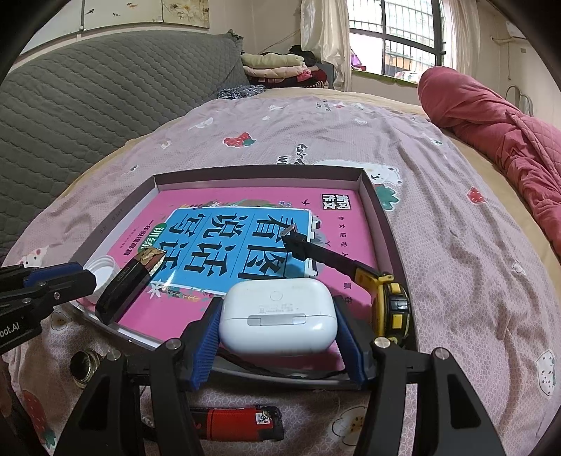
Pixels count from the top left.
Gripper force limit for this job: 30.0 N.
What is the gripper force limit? 30.0 N
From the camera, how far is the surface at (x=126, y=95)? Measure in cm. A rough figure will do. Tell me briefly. Maybe 53 centimeters.
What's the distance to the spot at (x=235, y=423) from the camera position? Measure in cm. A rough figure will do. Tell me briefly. About 9 centimeters from the camera.
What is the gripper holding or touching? A white rounded case
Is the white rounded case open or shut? The white rounded case is shut.
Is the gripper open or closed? The gripper is partly open, with its fingers apart around an object.
